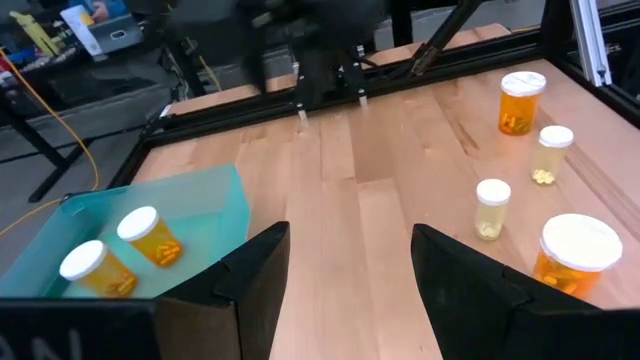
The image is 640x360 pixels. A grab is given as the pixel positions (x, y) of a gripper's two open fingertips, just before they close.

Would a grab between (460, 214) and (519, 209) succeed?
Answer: Yes

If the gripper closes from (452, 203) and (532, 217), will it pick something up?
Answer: Yes

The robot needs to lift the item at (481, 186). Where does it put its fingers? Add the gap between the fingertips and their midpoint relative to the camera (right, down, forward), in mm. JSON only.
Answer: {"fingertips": [[462, 207], [518, 217]], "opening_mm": 48, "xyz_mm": [156, 27, 302]}

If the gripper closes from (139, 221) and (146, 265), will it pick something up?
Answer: Yes

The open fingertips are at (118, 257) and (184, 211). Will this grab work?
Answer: No

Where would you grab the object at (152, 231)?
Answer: [[140, 264], [165, 212]]

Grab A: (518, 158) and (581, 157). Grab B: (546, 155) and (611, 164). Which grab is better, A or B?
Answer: A

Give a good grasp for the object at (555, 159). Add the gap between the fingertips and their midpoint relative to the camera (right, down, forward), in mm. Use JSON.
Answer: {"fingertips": [[523, 152], [578, 162]], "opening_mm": 48, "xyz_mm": [232, -27, 329]}

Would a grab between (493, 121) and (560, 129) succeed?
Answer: No

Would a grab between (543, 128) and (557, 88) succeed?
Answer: No

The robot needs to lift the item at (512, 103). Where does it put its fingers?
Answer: [[489, 101], [551, 104]]

